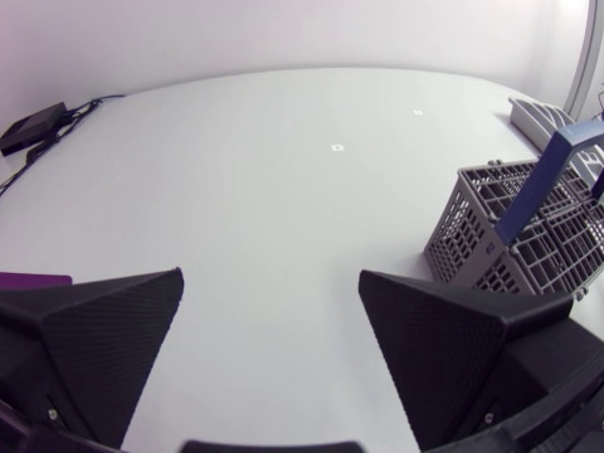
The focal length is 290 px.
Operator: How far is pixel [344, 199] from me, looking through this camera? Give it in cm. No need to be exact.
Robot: roughly 36 cm
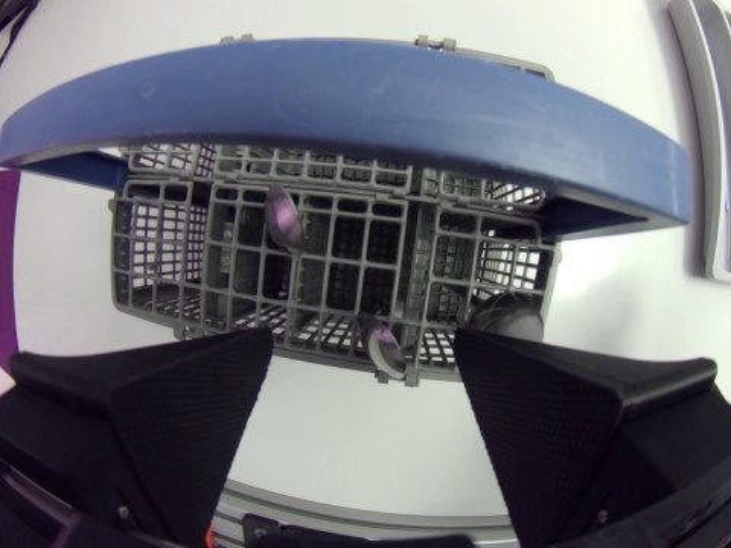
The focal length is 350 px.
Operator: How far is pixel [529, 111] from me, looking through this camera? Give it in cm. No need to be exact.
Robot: roughly 4 cm
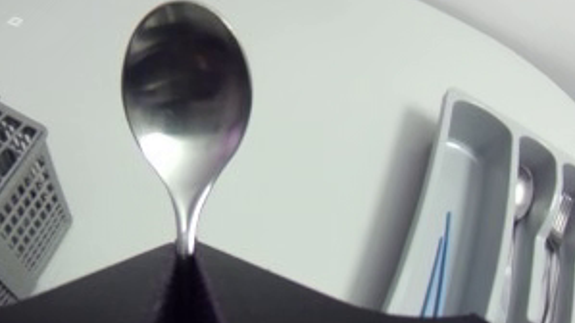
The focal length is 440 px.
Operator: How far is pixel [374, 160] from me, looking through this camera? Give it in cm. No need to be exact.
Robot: roughly 43 cm
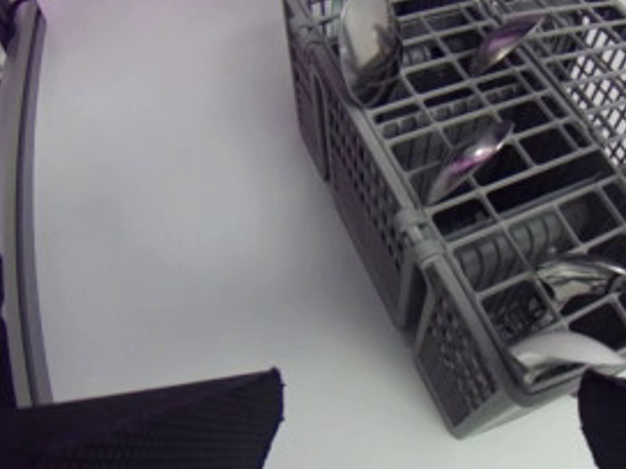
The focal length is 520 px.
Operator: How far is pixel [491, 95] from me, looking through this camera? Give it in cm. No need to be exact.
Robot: roughly 18 cm
